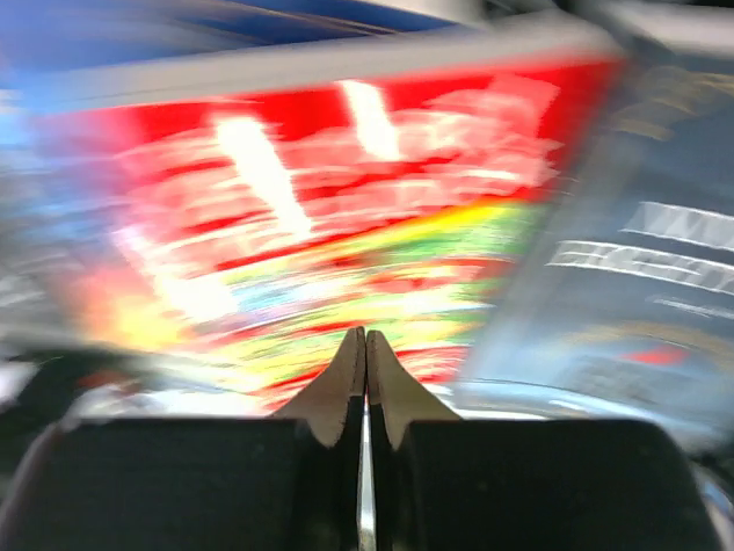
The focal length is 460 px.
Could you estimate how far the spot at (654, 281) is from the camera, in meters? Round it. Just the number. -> 0.18
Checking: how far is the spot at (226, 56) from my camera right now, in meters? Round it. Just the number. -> 0.14
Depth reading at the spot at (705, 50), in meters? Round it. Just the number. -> 0.12
